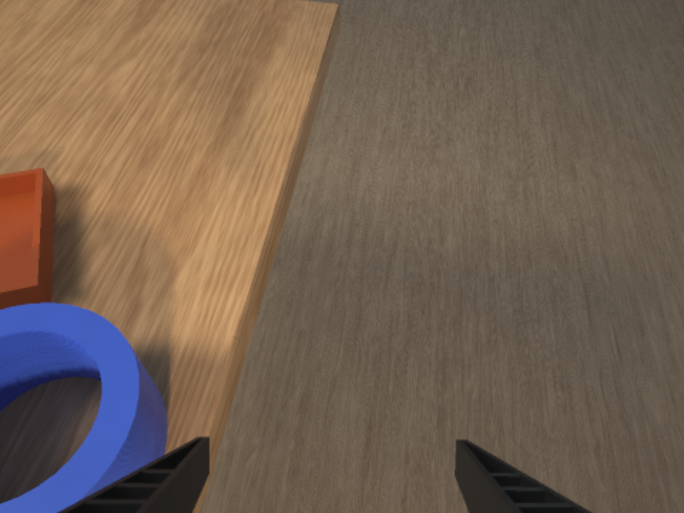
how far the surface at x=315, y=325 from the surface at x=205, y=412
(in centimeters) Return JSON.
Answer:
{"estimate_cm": 99.9}
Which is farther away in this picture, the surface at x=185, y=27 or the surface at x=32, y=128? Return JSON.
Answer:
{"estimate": "surface at x=185, y=27"}
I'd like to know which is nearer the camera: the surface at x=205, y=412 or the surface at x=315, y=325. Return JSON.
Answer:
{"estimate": "surface at x=205, y=412"}
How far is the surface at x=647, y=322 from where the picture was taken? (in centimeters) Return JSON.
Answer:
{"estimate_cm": 128.2}
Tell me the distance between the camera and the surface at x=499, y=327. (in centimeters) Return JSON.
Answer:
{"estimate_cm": 126.3}
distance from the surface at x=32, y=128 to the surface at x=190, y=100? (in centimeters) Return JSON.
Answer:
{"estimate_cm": 12.0}
